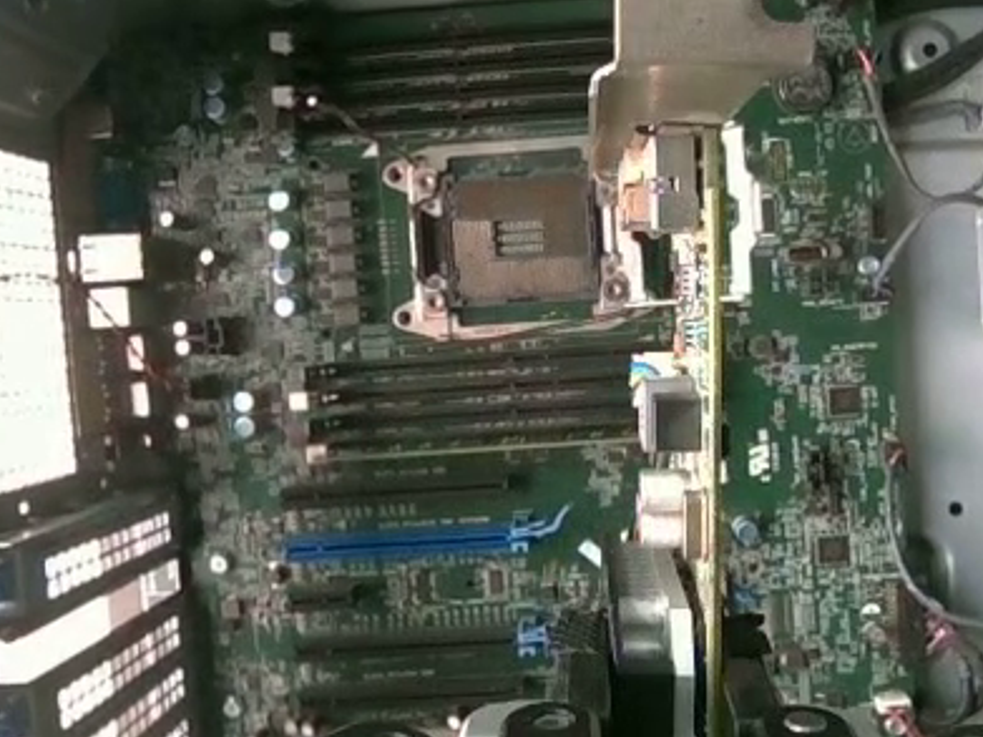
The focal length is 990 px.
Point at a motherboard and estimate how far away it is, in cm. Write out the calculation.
Location: (438, 343)
Endpoints: (160, 402), (891, 336)
Apparent size = √((891 − 160)² + (402 − 336)²) = 734 px
Actual size ≈ 28.9 cm
Depth = focal length × actual size ÷ apparent size = 990 × 28.9 ÷ 734 = 39.0 cm
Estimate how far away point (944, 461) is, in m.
0.402
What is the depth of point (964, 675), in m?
0.388
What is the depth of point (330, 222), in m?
0.386
